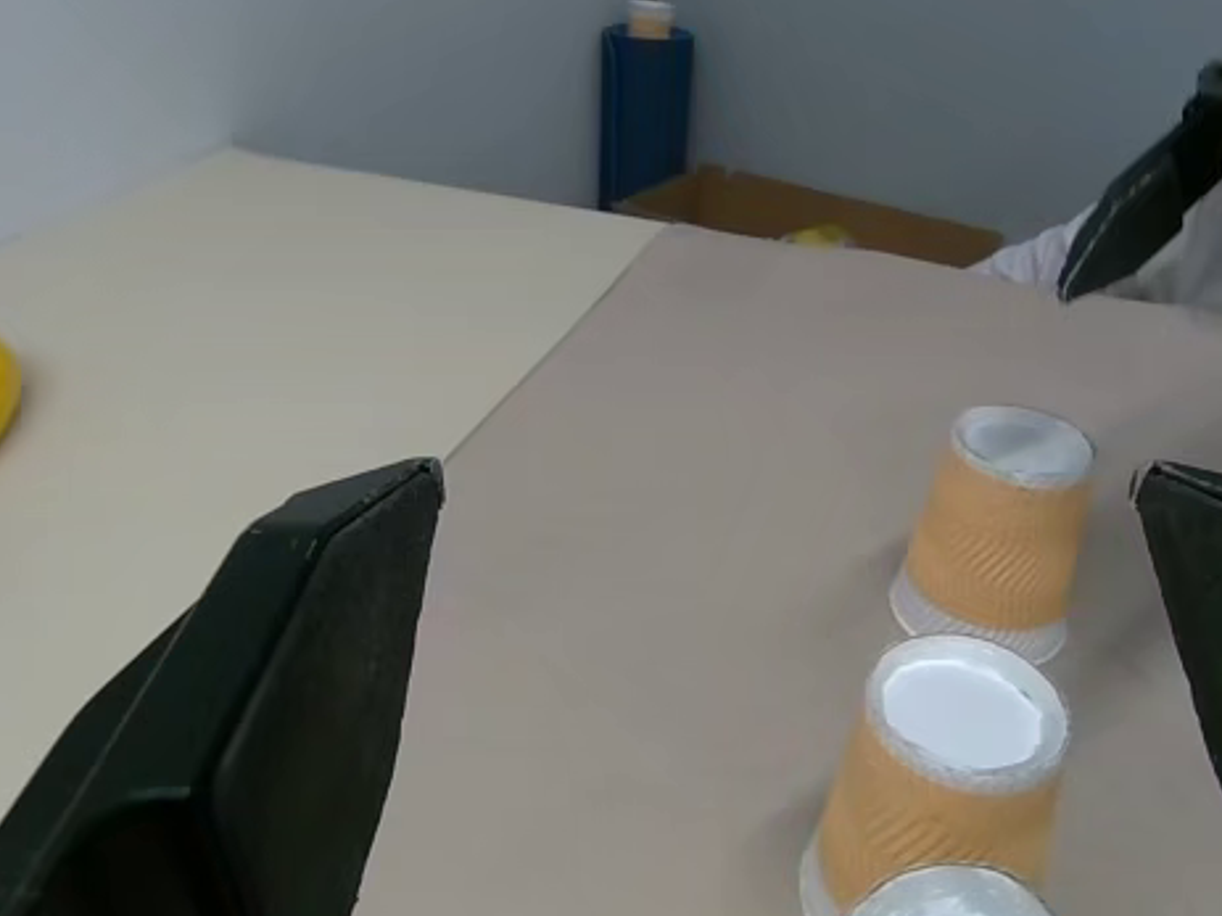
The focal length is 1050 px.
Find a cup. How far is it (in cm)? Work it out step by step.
Pixel: (993, 553)
Edge pixels: (925, 510), (1077, 545)
Apparent size = sqrt((1077 - 925)^2 + (545 - 510)^2) = 156 px
Physical size: about 5.7 cm
Distance = focal length * physical size / apparent size = 1050 * 5.7 / 156 = 38.4 cm
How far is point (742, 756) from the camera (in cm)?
35.0
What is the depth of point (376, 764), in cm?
8.4
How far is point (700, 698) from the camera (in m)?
0.37
